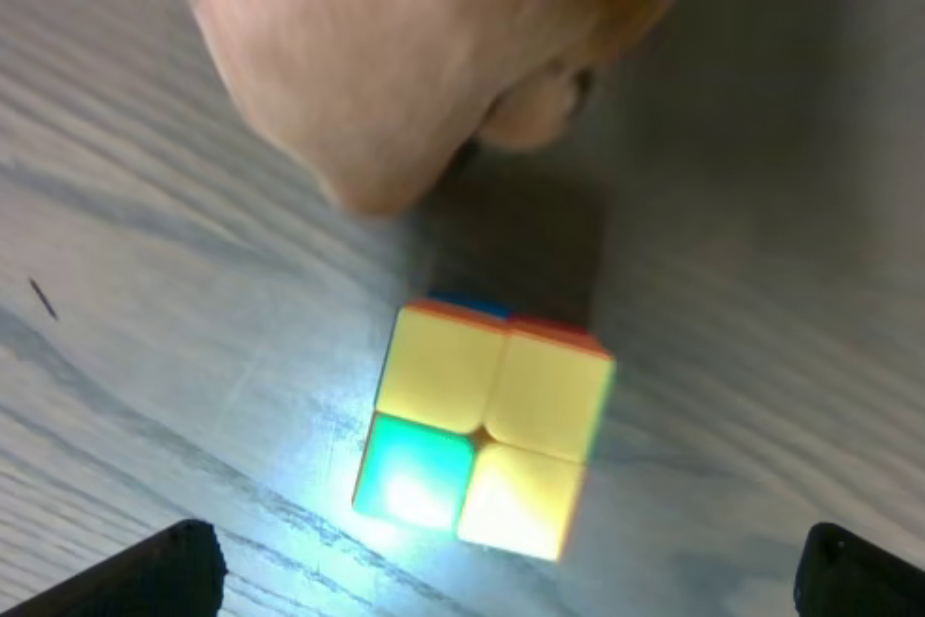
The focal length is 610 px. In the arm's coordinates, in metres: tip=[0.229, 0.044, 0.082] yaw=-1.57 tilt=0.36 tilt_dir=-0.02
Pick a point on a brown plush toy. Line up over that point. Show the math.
Brown plush toy: at (369, 81)
Where the gripper would land: (495, 472)
Gap right in the image ≈ -0.024 m
Gap up in the image ≈ 0.078 m
Image right, in the arm's axes = (cos(yaw), sin(yaw)) = (cos(-1.57), sin(-1.57)) = (0.001, -1.000)
Image up, in the arm's axes = (-sin(yaw), cos(yaw)) = (1.000, 0.001)
Move = gap right × image right + gap up × image up = -0.024 × (0.001, -1.000) + 0.078 × (1.000, 0.001) = (0.078, 0.024) m
Target = tip + move = (0.229, 0.044) + (0.078, 0.024) = (0.307, 0.068) m
Length of the move = √(0.078² + 0.024²) = 0.082 m
Already lined up (within 0.02 m)? 0.082 ≥ 0.02, so no
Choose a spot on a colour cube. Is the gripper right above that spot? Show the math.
Colour cube: at (499, 377)
Where the gripper would land: (495, 472)
Gap right in the image ≈ 0.001 m
Gap up in the image ≈ 0.022 m
Image right, in the arm's axes = (cos(yaw), sin(yaw)) = (cos(-1.57), sin(-1.57)) = (0.001, -1.000)
Image up, in the arm's axes = (-sin(yaw), cos(yaw)) = (1.000, 0.001)
Move = gap right × image right + gap up × image up = 0.001 × (0.001, -1.000) + 0.022 × (1.000, 0.001) = (0.022, -0.001) m
Target = tip + move = (0.229, 0.044) + (0.022, -0.001) = (0.251, 0.043) m
Length of the move = √(0.022² + (-0.001)²) = 0.022 m
Lined up (within 0.02 m)? 0.022 ≥ 0.02, so no
